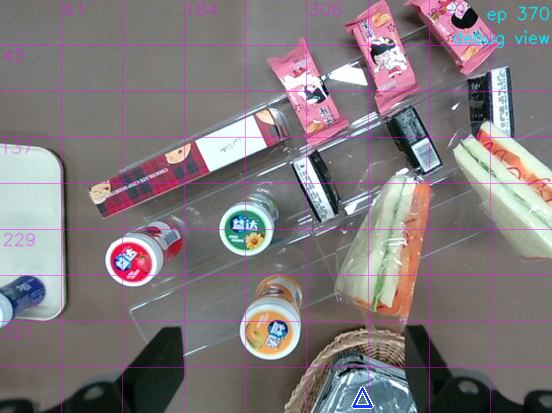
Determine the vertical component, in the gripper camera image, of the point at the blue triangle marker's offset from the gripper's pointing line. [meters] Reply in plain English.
About 0.273 metres down.
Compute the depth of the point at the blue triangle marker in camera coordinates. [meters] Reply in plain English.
I'd estimate 0.533 metres.
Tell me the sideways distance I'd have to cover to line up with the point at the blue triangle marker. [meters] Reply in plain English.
From here, 0.065 metres to the right.
